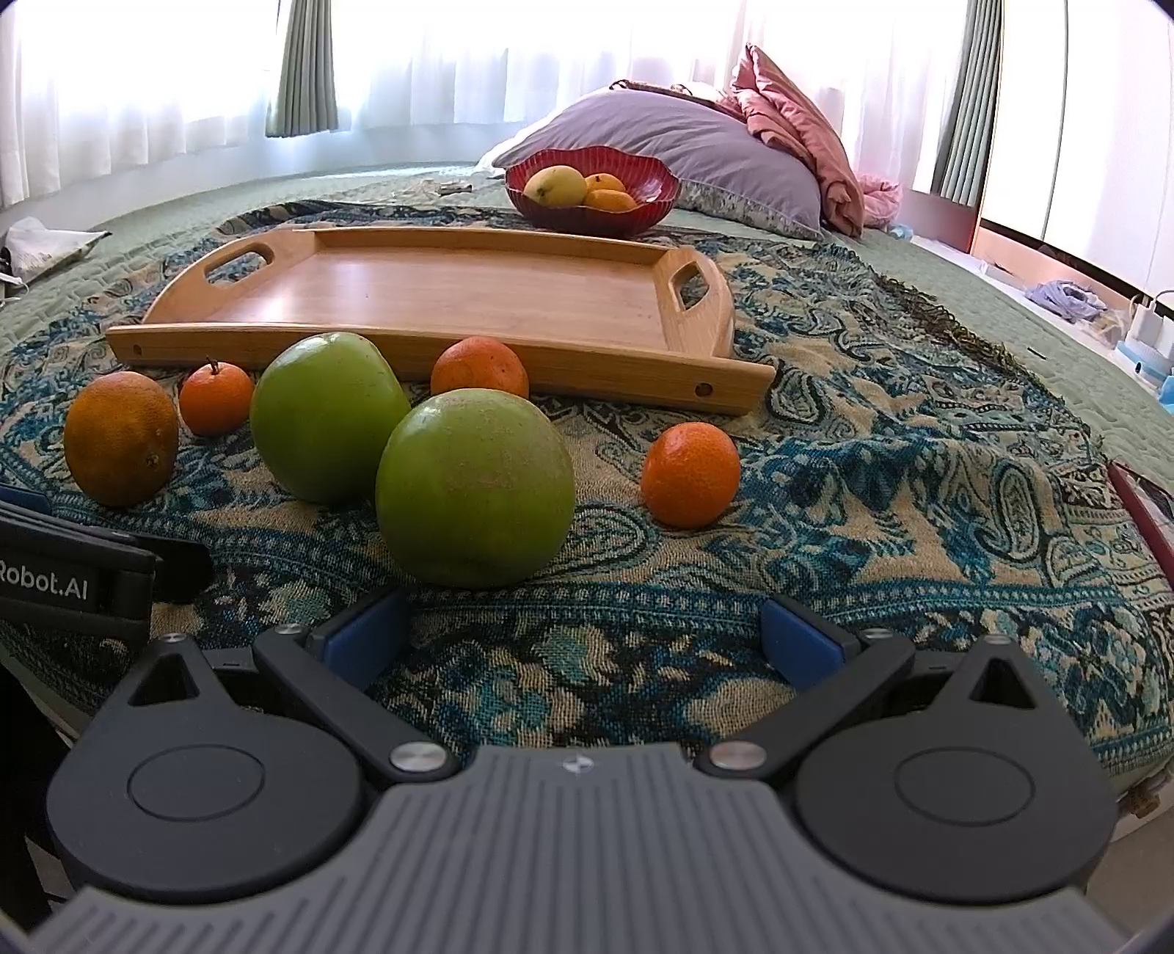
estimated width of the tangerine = 32 millimetres
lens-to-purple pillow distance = 872 millimetres
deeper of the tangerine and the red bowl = the red bowl
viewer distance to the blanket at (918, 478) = 192 millimetres
